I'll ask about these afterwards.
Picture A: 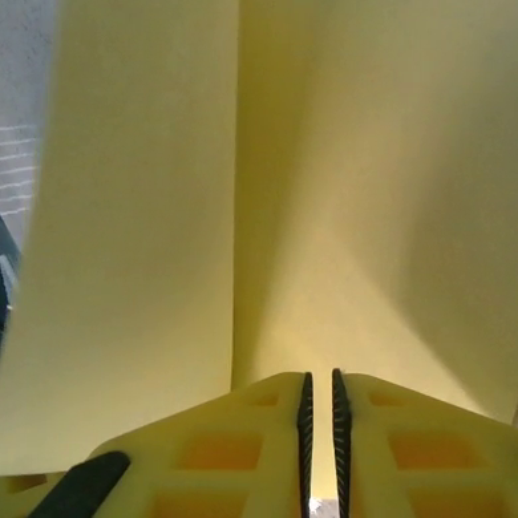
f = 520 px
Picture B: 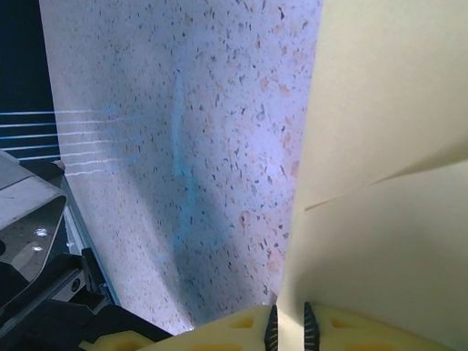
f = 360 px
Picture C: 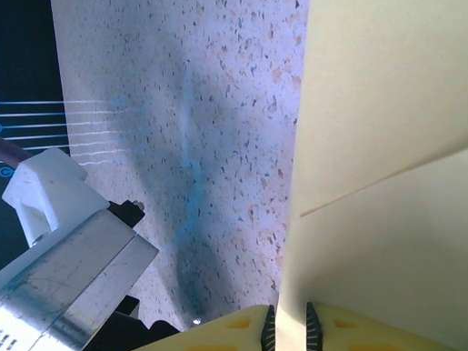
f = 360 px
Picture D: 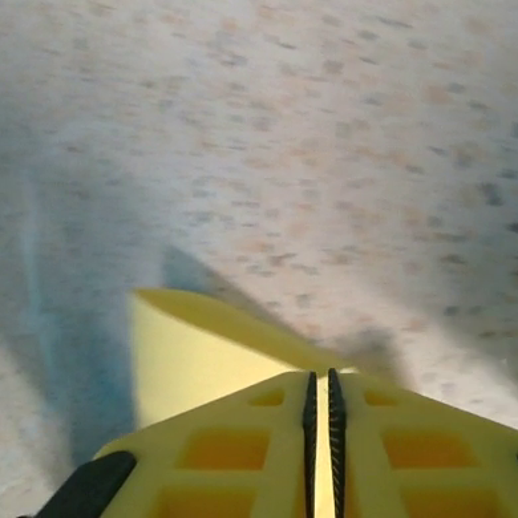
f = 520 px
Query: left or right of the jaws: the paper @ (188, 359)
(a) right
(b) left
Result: b
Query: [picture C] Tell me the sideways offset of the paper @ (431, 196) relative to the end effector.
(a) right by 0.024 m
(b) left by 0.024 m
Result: a
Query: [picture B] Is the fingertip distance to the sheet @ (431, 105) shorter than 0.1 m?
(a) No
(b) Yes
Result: b
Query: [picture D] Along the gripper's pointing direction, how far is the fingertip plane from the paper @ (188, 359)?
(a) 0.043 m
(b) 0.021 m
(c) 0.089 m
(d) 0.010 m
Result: a
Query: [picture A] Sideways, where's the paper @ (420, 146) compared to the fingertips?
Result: right by 0.017 m
